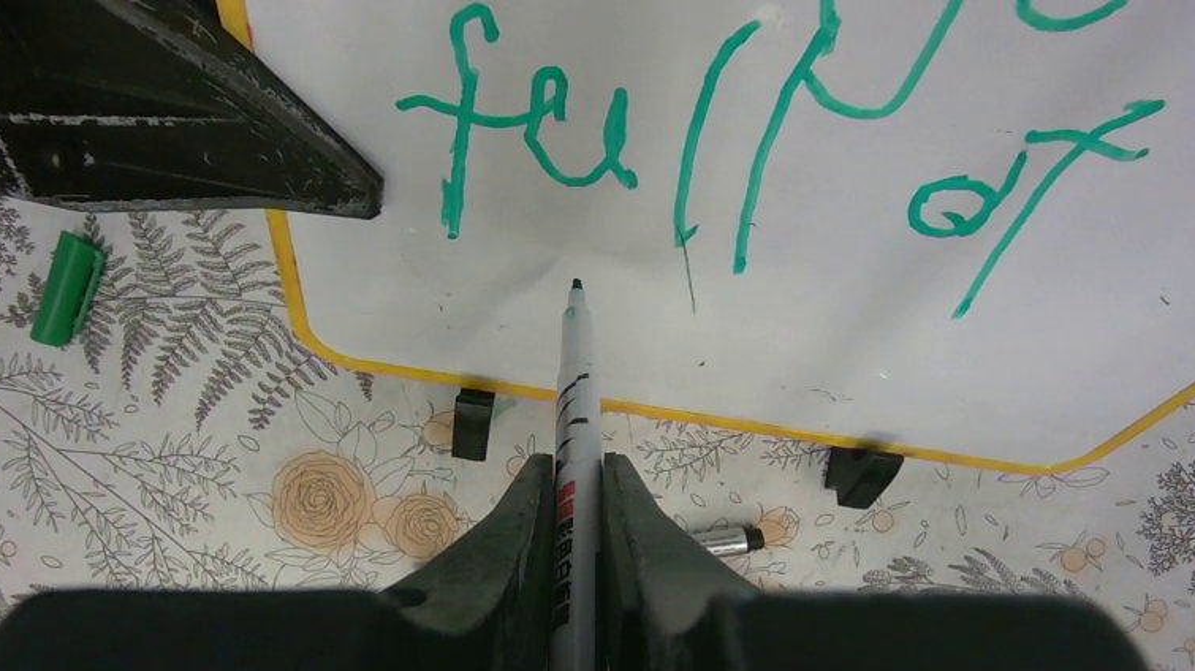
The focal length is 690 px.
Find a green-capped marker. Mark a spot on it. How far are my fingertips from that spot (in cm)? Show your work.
Where the fingertips would meet: at (579, 471), depth ≈ 14.9 cm
Green-capped marker: at (79, 260), depth ≈ 24.9 cm
Ahead = object depth - fingertip depth = 24.9 - 14.9 = 10.0 cm
Right of the fingertips ≈ -18.5 cm
Down from the fingertips ≈ -6.5 cm
Distance = sqrt(ahead^2 + right^2 + down^2) = sqrt(10.0^2 + (-18.5)^2 + (-6.5)^2) = 22.0 cm
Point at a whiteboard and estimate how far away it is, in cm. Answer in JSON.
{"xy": [1043, 151], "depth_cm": 17.0}
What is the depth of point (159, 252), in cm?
25.9
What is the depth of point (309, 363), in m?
0.267
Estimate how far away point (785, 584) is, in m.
0.288
